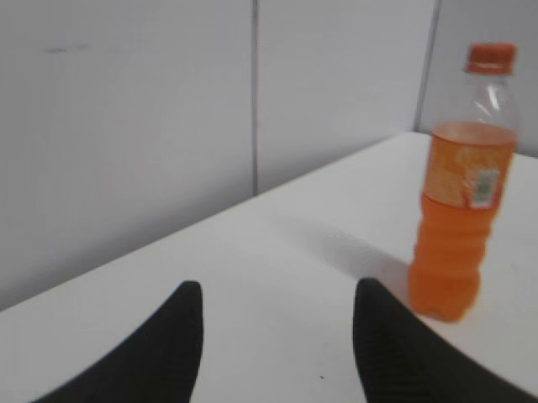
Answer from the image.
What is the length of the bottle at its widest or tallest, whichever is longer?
roughly 24.0 centimetres

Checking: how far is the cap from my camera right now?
roughly 31.3 centimetres

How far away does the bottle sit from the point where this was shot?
roughly 31.5 centimetres

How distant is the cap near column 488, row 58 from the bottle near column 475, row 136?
roughly 5.9 centimetres

